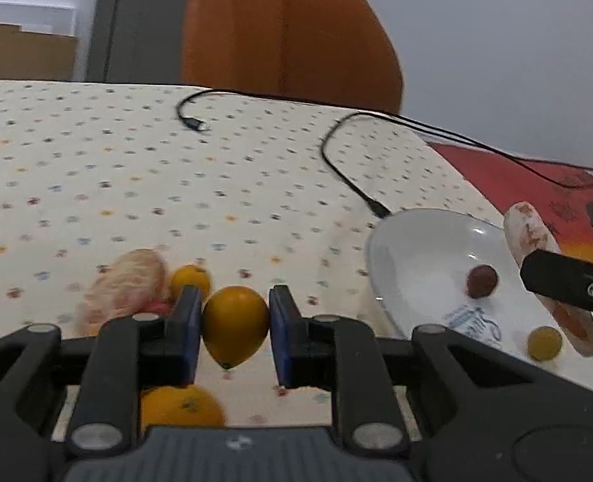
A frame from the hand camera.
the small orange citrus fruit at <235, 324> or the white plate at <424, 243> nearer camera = the small orange citrus fruit
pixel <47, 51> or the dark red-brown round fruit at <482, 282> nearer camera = the dark red-brown round fruit at <482, 282>
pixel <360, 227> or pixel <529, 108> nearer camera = pixel <360, 227>
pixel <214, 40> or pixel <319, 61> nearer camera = pixel <214, 40>
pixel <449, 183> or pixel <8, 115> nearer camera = pixel <8, 115>
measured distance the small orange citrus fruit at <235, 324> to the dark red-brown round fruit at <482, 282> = 25.8 cm
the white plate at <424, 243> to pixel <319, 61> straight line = 50.5 cm
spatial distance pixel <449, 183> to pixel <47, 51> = 140.7 cm
